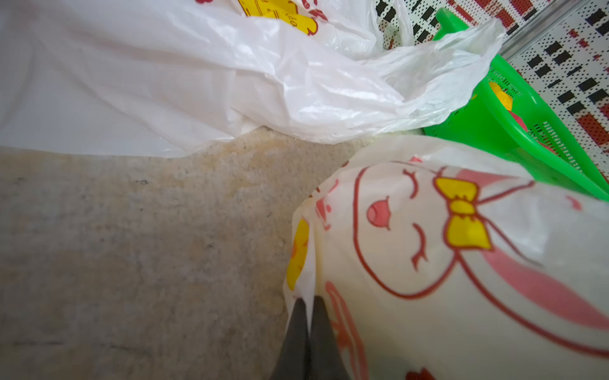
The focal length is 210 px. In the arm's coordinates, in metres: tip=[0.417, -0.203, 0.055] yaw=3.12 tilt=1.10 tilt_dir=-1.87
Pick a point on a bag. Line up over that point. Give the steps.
Bag: at (191, 72)
Going straight down, the gripper lands at: (272, 314)
Offset right in the picture ≈ -0.070 m
Offset up in the picture ≈ 0.085 m
Picture right, in the arm's axes = (cos(yaw), sin(yaw)) = (cos(3.12), sin(3.12)) = (-1.000, 0.022)
Picture up, in the arm's axes = (-sin(yaw), cos(yaw)) = (-0.022, -1.000)
Move = offset right × picture right + offset up × picture up = -0.070 × (-1.000, 0.022) + 0.085 × (-0.022, -1.000) = (0.068, -0.087) m
New position = tip + move = (0.417, -0.203) + (0.068, -0.087) = (0.485, -0.290) m
Distance to move = √(0.068² + (-0.087)²) = 0.110 m
Lined up already (within 0.02 m)? 0.110 ≥ 0.02, so no
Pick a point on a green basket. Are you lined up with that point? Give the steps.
Green basket: at (481, 125)
Going straight down, the gripper lands at: (272, 314)
Offset right in the picture ≈ 0.208 m
Offset up in the picture ≈ 0.179 m
Picture right, in the arm's axes = (cos(yaw), sin(yaw)) = (cos(3.12), sin(3.12)) = (-1.000, 0.022)
Picture up, in the arm's axes = (-sin(yaw), cos(yaw)) = (-0.022, -1.000)
Move = offset right × picture right + offset up × picture up = 0.208 × (-1.000, 0.022) + 0.179 × (-0.022, -1.000) = (-0.212, -0.174) m
New position = tip + move = (0.417, -0.203) + (-0.212, -0.174) = (0.205, -0.377) m
Distance to move = √((-0.212)² + (-0.174)²) = 0.274 m
Lined up (within 0.02 m)? 0.274 ≥ 0.02, so no
